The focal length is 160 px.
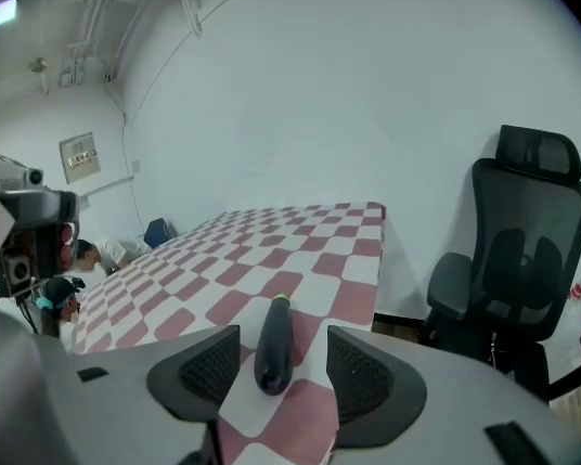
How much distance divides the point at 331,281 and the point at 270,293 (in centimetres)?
11.6

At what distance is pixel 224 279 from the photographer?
359 mm

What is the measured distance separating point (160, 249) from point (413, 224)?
1.201 m

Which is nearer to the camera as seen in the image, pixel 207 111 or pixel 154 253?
pixel 154 253

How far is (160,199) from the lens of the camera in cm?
160.6

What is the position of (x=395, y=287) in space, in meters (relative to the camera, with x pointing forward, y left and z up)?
(0.770, -0.566, -0.288)

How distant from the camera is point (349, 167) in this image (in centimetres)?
66.4

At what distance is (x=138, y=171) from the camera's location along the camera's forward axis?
168.8 cm

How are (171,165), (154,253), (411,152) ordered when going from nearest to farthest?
(411,152), (154,253), (171,165)

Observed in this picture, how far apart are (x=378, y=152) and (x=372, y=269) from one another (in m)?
0.525

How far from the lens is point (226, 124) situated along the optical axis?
0.833 m

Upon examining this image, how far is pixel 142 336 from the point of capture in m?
0.213

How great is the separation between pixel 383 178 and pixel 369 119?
9.45 inches

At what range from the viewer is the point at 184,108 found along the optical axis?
0.910 meters

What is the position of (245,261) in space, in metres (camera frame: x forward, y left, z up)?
(0.420, 0.120, -0.077)

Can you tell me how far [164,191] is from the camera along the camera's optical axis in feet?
4.912

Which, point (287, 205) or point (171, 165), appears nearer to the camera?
point (287, 205)
